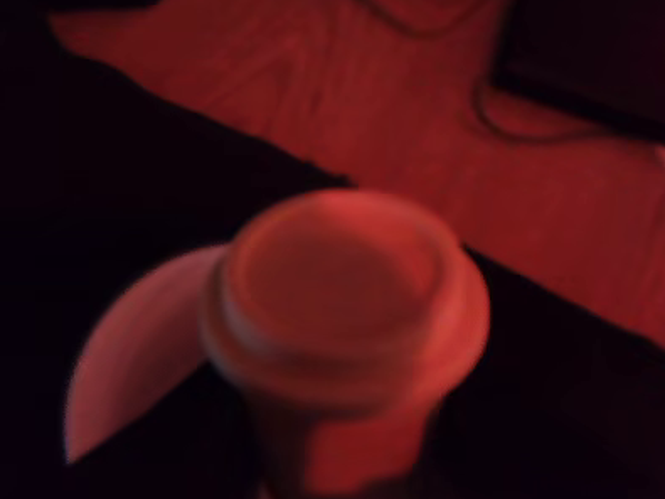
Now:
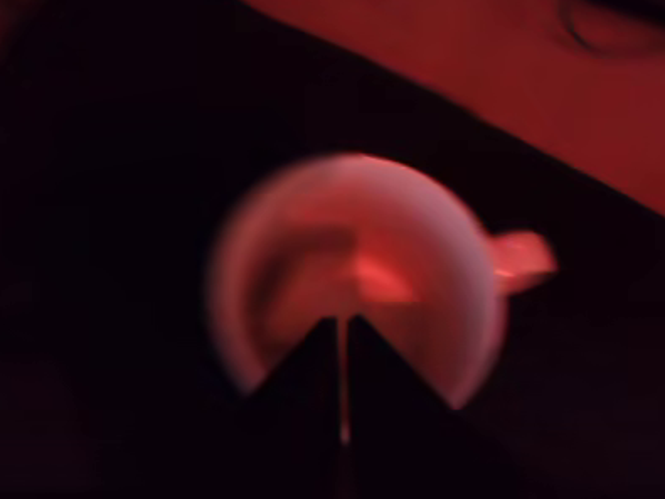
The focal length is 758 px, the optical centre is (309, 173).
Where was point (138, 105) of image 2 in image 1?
[10, 194]
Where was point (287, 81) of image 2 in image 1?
[183, 168]
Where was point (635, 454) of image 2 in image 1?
out of view
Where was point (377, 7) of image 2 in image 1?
[283, 92]
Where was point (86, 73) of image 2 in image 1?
out of view
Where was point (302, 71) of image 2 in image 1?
[200, 158]
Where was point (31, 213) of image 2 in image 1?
out of view
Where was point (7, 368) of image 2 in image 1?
out of view
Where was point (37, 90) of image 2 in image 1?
out of view
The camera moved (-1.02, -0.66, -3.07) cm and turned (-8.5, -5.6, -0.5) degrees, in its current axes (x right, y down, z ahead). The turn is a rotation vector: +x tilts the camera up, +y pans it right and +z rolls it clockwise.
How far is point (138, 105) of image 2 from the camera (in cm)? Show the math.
Match in image 1: (10, 194)
Lens distortion: small
With the camera's turn undone = (10, 194) rotated by (8.5, 5.6, 0.5) degrees = (91, 80)
Shift in x = 91 - 138 = -47 px
Pixels from centre = 91 - 309 = -218 px
Depth = (focal length * move right - pixels from centre * move ahead) / shift = (758 * (-1.02) - (-218) * (-3.07)) / (-47) = (-773.16 - 669.26) / (-47) = -1442.42 / (-47) = 30.7 cm
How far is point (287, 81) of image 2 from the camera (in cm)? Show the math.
Match in image 1: (183, 168)
Lens distortion: small
With the camera's turn undone = (183, 168) rotated by (8.5, 5.6, 0.5) degrees = (258, 54)
Shift in x = 258 - 287 = -29 px
Pixels from centre = 258 - 309 = -51 px
Depth = (focal length * move right - pixels from centre * move ahead) / shift = (758 * (-1.02) - (-51) * (-3.07)) / (-29) = (-773.16 - 156.57) / (-29) = -929.73 / (-29) = 32.1 cm
